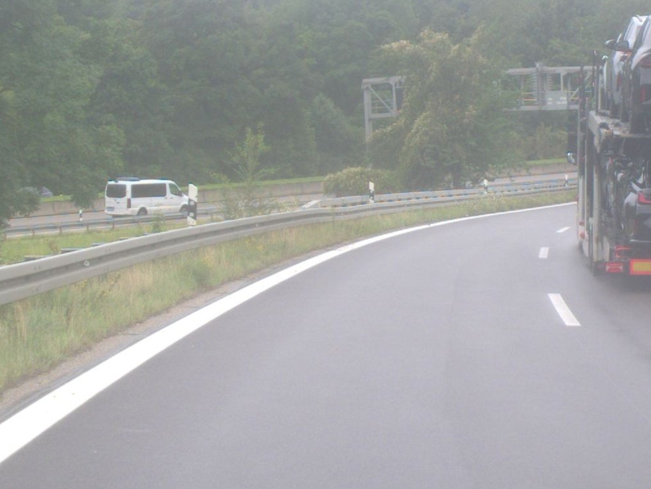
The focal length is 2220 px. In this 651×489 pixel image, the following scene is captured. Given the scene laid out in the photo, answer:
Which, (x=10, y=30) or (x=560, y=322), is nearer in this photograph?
(x=560, y=322)

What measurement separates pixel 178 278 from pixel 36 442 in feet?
44.3

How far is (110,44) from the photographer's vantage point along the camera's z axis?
5750 centimetres

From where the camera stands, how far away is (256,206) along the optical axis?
128 feet

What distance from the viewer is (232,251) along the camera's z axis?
31.6 metres

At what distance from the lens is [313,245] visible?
40.4m

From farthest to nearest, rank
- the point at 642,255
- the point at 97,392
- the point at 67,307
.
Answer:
the point at 642,255 → the point at 67,307 → the point at 97,392

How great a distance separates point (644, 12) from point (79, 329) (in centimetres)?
1598

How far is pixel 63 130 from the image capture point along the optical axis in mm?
51420

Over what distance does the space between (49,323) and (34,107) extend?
109ft

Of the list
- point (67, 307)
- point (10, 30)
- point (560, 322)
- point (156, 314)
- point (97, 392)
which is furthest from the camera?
point (10, 30)

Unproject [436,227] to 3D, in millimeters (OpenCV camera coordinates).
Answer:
(3049, -469, 60605)

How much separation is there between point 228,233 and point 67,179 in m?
23.0

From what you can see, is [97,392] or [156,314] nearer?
[97,392]

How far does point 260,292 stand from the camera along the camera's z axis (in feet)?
91.5

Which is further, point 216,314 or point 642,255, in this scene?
point 642,255

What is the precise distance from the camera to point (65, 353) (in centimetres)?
1720

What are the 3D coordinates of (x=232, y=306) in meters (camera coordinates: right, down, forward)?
(-1.04, 0.69, 24.92)

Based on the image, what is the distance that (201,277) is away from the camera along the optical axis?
86.9 feet

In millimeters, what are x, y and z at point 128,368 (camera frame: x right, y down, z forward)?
(-1530, 954, 17274)

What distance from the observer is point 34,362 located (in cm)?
1622

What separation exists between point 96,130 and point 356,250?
15.1 metres

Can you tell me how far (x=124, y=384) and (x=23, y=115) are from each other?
3957 cm
